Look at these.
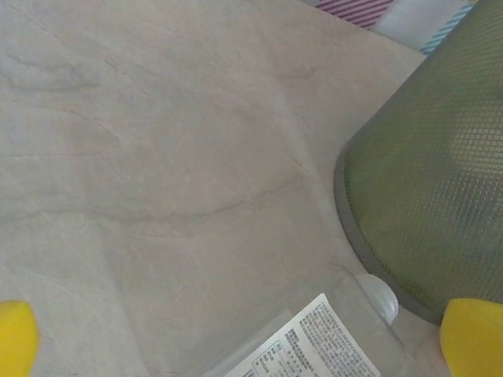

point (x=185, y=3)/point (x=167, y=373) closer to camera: point (x=167, y=373)
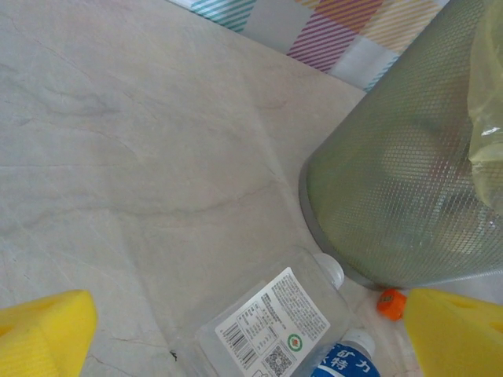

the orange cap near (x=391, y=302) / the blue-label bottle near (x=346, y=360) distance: 0.114 m
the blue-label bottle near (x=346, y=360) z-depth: 0.247 m
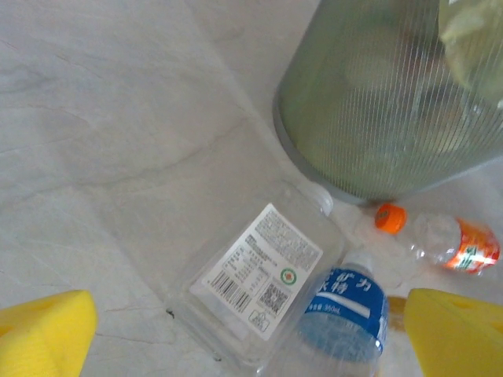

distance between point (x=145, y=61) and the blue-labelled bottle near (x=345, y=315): 0.316 m
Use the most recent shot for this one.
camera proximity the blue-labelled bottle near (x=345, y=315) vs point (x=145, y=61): the blue-labelled bottle near (x=345, y=315)
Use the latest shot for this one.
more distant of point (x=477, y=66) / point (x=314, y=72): point (x=314, y=72)
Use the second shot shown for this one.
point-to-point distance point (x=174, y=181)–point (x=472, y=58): 0.259 m
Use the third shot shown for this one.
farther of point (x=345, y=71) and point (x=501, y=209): point (x=501, y=209)
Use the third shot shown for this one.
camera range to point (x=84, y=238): 0.244 m
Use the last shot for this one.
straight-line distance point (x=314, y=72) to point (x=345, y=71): 0.044 m
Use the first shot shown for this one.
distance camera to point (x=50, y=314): 0.238 m
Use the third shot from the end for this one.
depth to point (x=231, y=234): 0.313 m
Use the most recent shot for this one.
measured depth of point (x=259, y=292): 0.219 m
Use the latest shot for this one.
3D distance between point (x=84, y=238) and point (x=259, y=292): 0.144 m
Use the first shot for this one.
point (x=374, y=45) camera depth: 0.528 m
